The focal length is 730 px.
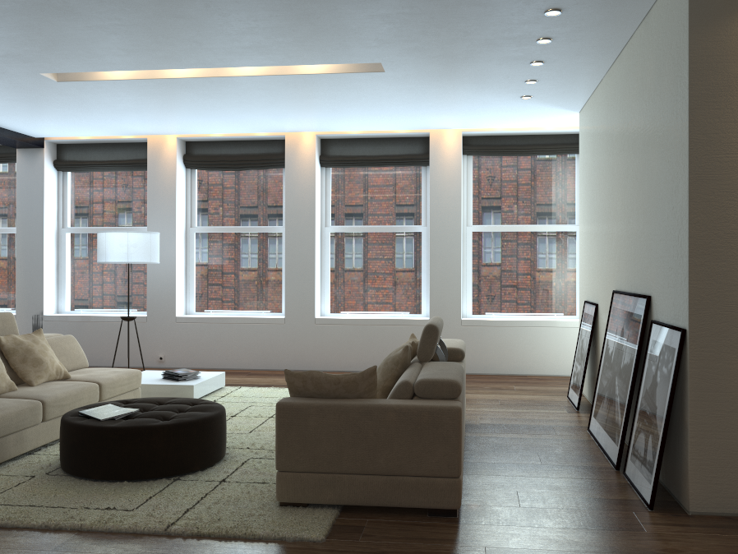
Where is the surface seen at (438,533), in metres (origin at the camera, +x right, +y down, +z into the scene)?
(0.34, 1.27, 3.61)

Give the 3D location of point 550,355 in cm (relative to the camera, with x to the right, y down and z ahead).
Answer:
(221, 96, 885)

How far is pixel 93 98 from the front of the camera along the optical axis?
7.30 m

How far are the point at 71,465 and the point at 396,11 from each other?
3.53 m

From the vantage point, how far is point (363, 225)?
31.3 ft

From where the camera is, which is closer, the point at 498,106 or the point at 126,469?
the point at 126,469

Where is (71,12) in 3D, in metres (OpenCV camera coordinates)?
(-1.97, -1.75, 4.84)

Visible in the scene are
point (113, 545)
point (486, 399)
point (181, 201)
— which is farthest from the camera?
point (181, 201)

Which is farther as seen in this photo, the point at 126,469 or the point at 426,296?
the point at 426,296

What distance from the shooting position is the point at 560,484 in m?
4.42

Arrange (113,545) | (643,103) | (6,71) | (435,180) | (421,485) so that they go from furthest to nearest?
(435,180), (6,71), (643,103), (421,485), (113,545)

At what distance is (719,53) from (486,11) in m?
1.53

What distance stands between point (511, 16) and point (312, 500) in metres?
3.32

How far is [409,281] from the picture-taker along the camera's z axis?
9415mm

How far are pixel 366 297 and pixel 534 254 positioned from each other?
2226 millimetres

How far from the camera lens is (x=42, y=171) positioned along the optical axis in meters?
9.75

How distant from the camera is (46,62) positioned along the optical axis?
238 inches

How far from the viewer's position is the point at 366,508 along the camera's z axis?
4.00 metres

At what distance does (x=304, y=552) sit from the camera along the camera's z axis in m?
3.38

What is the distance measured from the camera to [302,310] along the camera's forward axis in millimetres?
9280

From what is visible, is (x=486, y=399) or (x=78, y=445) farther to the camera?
(x=486, y=399)

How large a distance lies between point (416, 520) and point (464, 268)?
5760mm

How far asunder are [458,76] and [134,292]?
5.69 m
